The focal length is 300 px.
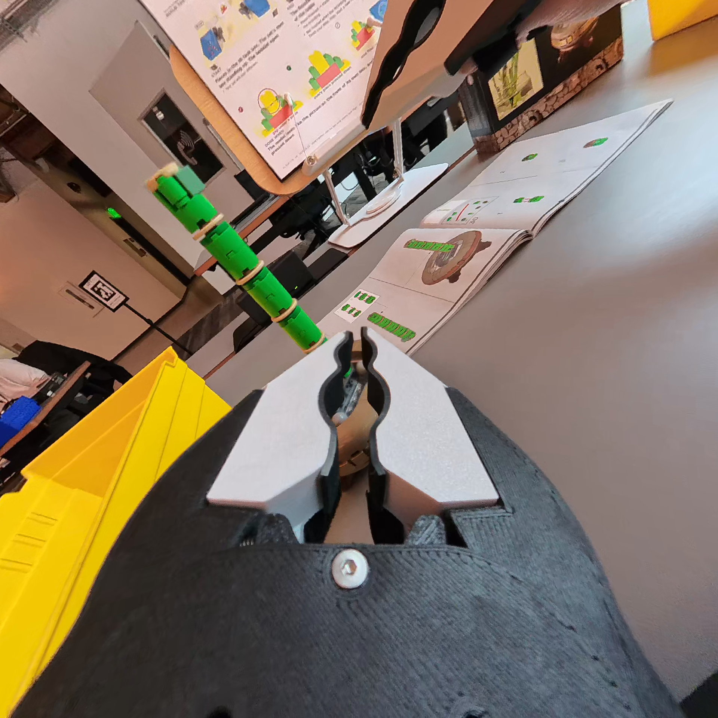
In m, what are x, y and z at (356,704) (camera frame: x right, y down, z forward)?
(0.000, 0.043, 0.038)

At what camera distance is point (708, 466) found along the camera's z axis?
0.117 m

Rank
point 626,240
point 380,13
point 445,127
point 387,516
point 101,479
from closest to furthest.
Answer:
1. point 387,516
2. point 626,240
3. point 101,479
4. point 380,13
5. point 445,127

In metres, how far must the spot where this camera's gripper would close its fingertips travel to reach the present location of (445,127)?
2.594

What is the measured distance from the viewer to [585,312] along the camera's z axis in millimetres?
191

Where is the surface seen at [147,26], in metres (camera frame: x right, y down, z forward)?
(-2.154, -3.379, 3.063)

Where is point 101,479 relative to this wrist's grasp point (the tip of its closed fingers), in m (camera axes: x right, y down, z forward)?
(-0.301, 0.156, 0.200)

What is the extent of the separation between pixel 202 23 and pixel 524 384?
0.577m

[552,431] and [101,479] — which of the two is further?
[101,479]

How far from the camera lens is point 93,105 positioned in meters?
3.169

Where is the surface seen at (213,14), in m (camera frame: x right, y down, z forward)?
(-0.187, -0.443, 0.387)

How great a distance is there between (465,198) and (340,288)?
0.669 ft

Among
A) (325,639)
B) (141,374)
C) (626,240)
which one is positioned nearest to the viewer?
(325,639)

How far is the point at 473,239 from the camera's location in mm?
298

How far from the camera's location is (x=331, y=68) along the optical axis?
1.375ft

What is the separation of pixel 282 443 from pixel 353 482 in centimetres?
14.2

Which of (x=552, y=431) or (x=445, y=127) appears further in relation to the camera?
(x=445, y=127)

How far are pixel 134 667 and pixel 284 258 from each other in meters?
0.512

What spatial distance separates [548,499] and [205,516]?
0.237ft

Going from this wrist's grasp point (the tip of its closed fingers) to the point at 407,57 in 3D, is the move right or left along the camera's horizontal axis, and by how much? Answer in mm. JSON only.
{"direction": "right", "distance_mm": 31}

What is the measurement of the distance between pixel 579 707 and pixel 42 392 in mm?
2652

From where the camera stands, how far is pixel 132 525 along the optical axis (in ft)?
0.197

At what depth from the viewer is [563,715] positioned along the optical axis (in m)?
0.037

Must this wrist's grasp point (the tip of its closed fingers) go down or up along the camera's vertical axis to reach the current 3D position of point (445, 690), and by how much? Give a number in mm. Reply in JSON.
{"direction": "down", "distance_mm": 57}

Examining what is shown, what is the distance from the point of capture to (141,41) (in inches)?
114.19

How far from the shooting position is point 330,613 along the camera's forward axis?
4.5cm

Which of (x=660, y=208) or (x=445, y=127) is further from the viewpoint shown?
(x=445, y=127)
